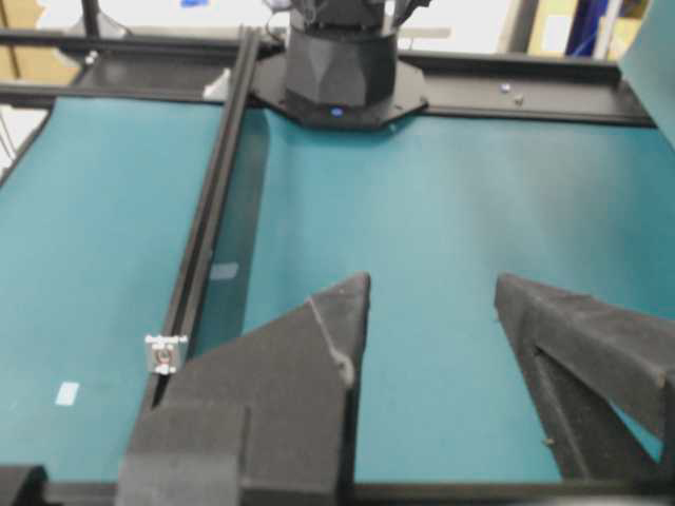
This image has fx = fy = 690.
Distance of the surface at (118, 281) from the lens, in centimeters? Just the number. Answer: 53.3
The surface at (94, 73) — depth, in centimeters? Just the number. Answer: 83.3
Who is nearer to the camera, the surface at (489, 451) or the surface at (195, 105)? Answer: surface at (489, 451)
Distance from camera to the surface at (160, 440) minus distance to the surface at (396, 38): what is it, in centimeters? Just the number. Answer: -69.2
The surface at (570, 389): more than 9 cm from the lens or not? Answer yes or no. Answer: yes
